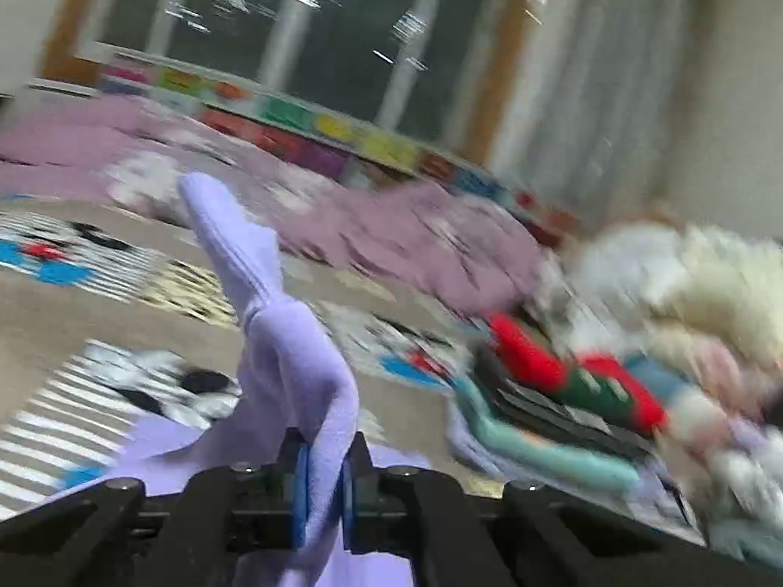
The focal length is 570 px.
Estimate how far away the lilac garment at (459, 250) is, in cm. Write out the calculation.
Physical size ≈ 65.3 cm
Edges: (322, 200), (536, 279)
Size in pixels = √((536 - 322)² + (279 - 200)²) = 228 px
Distance = focal length · physical size / size in pixels = 570 · 65.3 / 228 = 163.2 cm
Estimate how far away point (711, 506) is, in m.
0.532
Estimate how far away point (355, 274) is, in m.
1.459
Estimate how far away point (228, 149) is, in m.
1.589
